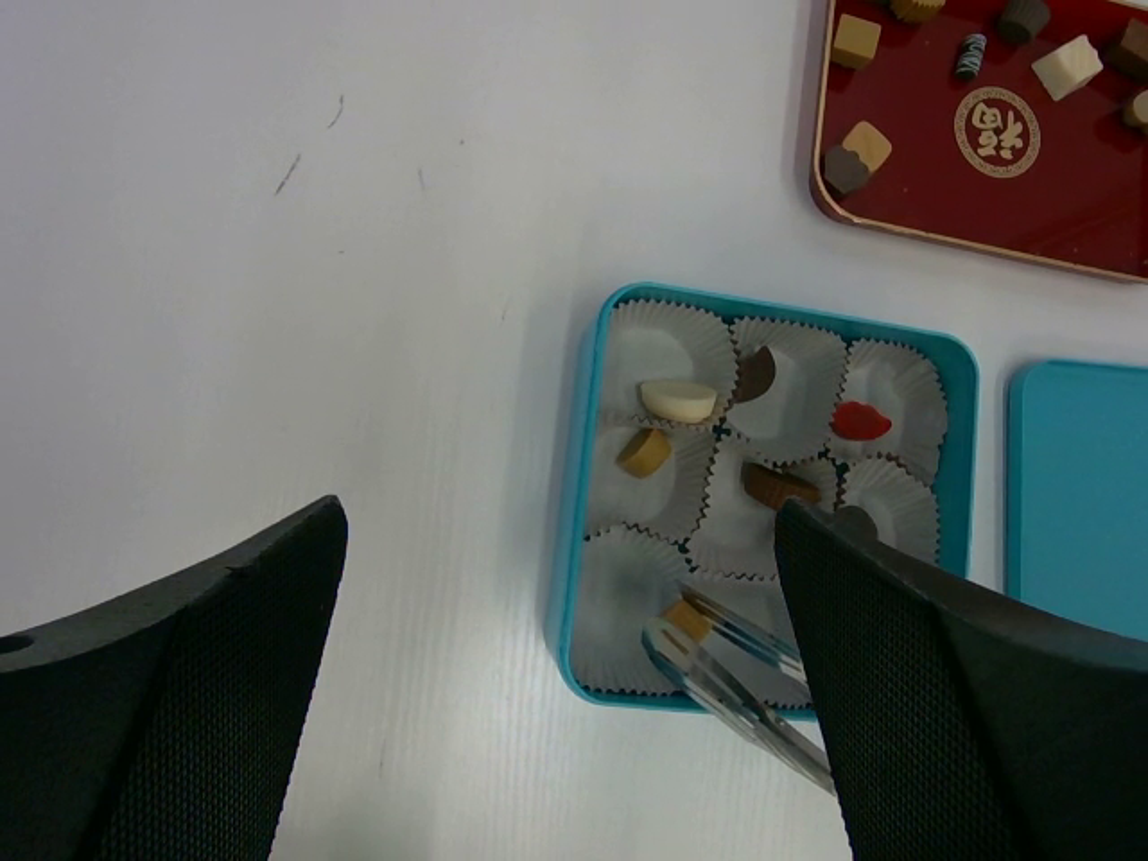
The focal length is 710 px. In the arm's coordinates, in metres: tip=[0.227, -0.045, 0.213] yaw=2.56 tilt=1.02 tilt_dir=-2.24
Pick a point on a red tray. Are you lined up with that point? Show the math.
Red tray: at (1066, 201)
Spot straight below the gripper: (504, 527)
Error right in the picture ≈ 0.323 m
Error up in the picture ≈ 0.188 m
Picture right, in the arm's axes = (cos(yaw), sin(yaw)) = (cos(2.56), sin(2.56)) = (-0.836, 0.549)
Picture up, in the arm's axes = (-sin(yaw), cos(yaw)) = (-0.549, -0.836)
Move = error right * picture right + error up * picture up = 0.323 * (-0.836, 0.549) + 0.188 * (-0.549, -0.836) = (-0.373, 0.020) m
Goal = tip + move = (0.227, -0.045) + (-0.373, 0.020) = (-0.146, -0.025) m
Length of the move = sqrt((-0.373)^2 + 0.020^2) = 0.374 m
Lined up (within 0.02 m)? 0.374 >= 0.02, so no
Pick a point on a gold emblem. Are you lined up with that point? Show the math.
Gold emblem: at (994, 124)
Spot straight below the gripper: (504, 527)
Error right in the picture ≈ 0.277 m
Error up in the picture ≈ 0.231 m
Picture right, in the arm's axes = (cos(yaw), sin(yaw)) = (cos(2.56), sin(2.56)) = (-0.836, 0.549)
Picture up, in the arm's axes = (-sin(yaw), cos(yaw)) = (-0.549, -0.836)
Move = error right * picture right + error up * picture up = 0.277 * (-0.836, 0.549) + 0.231 * (-0.549, -0.836) = (-0.358, -0.041) m
Goal = tip + move = (0.227, -0.045) + (-0.358, -0.041) = (-0.131, -0.086) m
Length of the move = sqrt((-0.358)^2 + (-0.041)^2) = 0.360 m
Lined up (within 0.02 m)? 0.360 >= 0.02, so no
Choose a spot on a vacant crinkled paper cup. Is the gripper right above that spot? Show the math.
Vacant crinkled paper cup: at (782, 422)
Spot straight below the gripper: (504, 527)
Error right in the picture ≈ 0.143 m
Error up in the picture ≈ 0.054 m
Picture right, in the arm's axes = (cos(yaw), sin(yaw)) = (cos(2.56), sin(2.56)) = (-0.836, 0.549)
Picture up, in the arm's axes = (-sin(yaw), cos(yaw)) = (-0.549, -0.836)
Move = error right * picture right + error up * picture up = 0.143 * (-0.836, 0.549) + 0.054 * (-0.549, -0.836) = (-0.149, 0.033) m
Goal = tip + move = (0.227, -0.045) + (-0.149, 0.033) = (0.078, -0.012) m
Length of the move = sqrt((-0.149)^2 + 0.033^2) = 0.153 m
Lined up (within 0.02 m)? 0.153 >= 0.02, so no
